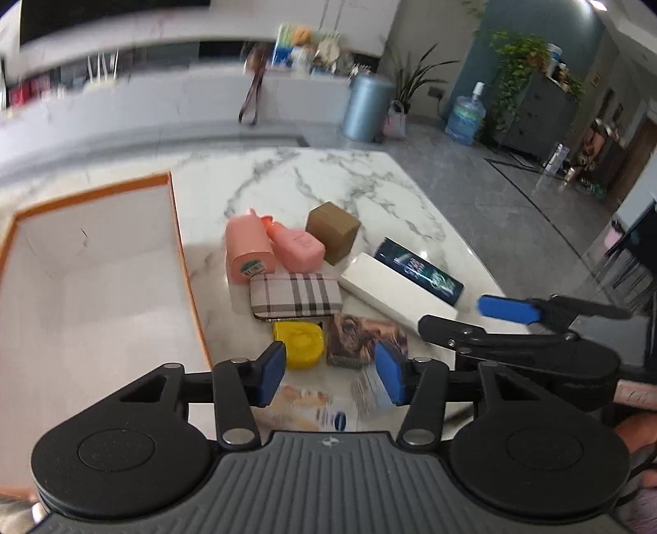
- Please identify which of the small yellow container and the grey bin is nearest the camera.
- The small yellow container
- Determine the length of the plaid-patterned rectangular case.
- 10.3 cm
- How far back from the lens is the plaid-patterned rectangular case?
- 33.7 cm
